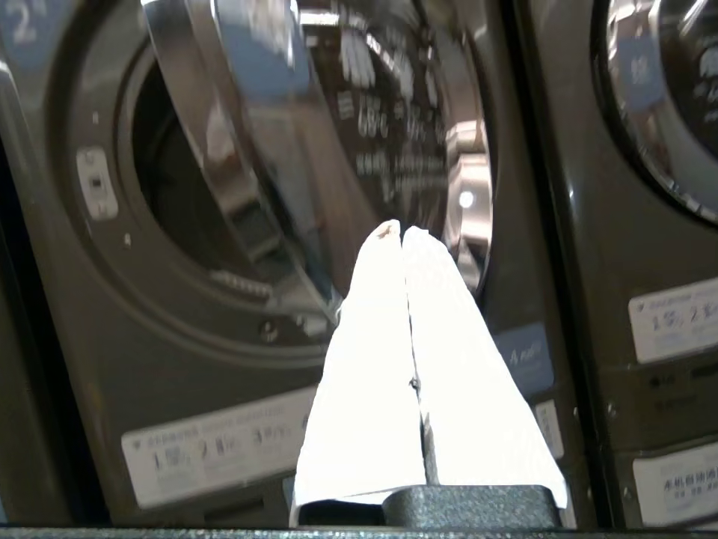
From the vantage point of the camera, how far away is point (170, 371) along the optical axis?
60.4cm

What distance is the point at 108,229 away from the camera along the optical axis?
1.974 feet

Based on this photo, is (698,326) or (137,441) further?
(698,326)

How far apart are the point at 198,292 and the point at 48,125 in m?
0.263

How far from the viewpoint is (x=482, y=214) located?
64.4 cm

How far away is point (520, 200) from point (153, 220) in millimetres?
478

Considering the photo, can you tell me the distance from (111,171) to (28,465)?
0.374 m

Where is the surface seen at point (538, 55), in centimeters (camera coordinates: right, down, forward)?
(24.5, -29.1, 67.6)

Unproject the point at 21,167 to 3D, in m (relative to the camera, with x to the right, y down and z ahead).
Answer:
(-0.402, -0.122, 0.585)

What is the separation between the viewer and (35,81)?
58.1 cm

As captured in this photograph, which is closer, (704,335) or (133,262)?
(133,262)

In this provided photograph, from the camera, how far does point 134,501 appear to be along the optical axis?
612mm

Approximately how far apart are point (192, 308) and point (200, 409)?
0.125 m

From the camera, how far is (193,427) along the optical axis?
1.996ft

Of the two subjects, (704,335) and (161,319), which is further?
(704,335)

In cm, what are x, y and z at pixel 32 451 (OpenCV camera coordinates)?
(-40.2, 22.4, 60.1)

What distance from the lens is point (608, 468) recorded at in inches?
29.18

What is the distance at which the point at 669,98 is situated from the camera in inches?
26.02

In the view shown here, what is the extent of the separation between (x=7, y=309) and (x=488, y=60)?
686 mm

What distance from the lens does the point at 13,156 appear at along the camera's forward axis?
1.914ft

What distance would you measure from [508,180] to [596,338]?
10.25 inches
